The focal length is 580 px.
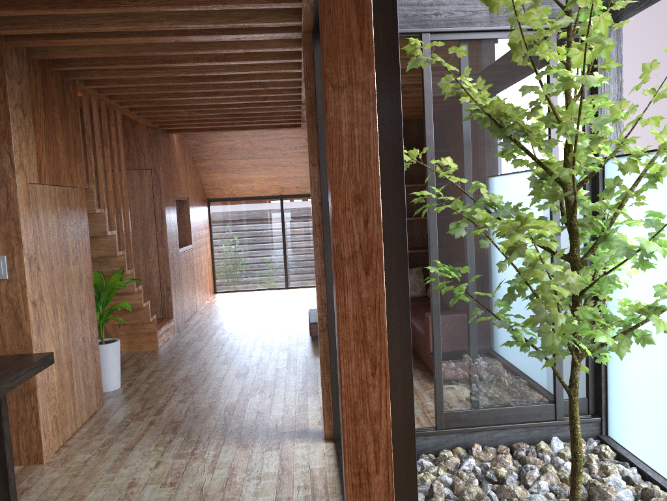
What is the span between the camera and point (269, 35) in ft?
10.4

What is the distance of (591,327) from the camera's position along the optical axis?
8.77ft

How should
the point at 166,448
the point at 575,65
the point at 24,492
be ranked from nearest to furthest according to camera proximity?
1. the point at 575,65
2. the point at 24,492
3. the point at 166,448

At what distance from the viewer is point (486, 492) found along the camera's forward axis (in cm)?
291

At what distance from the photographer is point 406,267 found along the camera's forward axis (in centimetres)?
123

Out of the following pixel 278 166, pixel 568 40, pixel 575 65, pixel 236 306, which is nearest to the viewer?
pixel 575 65

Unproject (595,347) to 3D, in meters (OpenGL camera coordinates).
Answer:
(1.02, -0.38, -2.33)

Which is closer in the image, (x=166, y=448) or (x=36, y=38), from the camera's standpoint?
(x=36, y=38)

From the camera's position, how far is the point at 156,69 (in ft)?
12.9

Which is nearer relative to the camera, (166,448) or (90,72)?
(166,448)

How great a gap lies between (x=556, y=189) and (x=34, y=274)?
2757 mm

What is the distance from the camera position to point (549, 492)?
2.92m

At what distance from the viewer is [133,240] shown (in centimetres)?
643

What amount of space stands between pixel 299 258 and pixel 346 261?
27.8 ft

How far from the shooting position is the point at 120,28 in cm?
292

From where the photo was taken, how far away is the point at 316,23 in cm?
292

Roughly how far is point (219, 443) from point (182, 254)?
4168 mm

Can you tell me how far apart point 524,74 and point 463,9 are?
50 centimetres

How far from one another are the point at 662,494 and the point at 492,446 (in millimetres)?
930

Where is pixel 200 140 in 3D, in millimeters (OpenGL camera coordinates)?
(-1981, 1577, -8056)

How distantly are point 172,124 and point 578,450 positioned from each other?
5406 mm

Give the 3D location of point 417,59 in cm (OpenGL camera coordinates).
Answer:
(30, 77, -229)

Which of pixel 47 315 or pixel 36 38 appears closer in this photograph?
pixel 36 38
